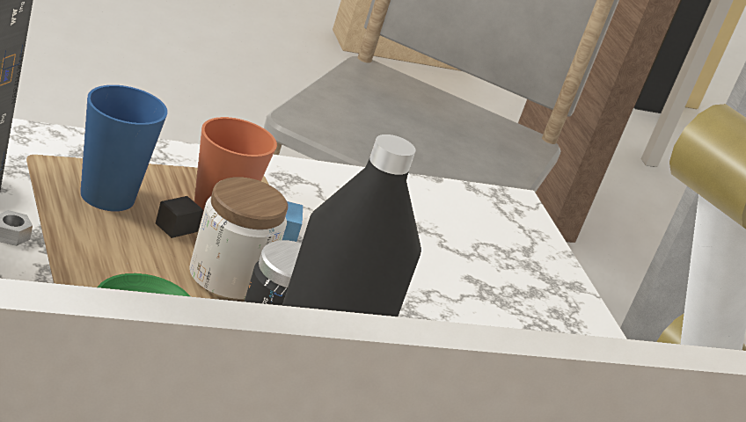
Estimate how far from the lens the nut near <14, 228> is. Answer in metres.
The nut near <14, 228> lies at roughly 1.23 meters from the camera.
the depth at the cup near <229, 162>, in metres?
Seen from the camera, the cup near <229, 162> lies at a depth of 1.32 meters.
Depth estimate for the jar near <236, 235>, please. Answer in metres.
The photo places the jar near <236, 235> at a depth of 1.22 meters.
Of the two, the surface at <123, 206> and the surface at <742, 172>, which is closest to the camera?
From the camera's viewpoint, the closer of the surface at <123, 206> and the surface at <742, 172> is the surface at <742, 172>.
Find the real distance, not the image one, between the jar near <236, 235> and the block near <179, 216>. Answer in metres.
The block near <179, 216> lies at a distance from the jar near <236, 235> of about 0.12 meters.
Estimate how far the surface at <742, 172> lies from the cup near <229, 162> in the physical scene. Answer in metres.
Measured in 3D, the distance from the cup near <229, 162> to the surface at <742, 172> is 0.57 meters.
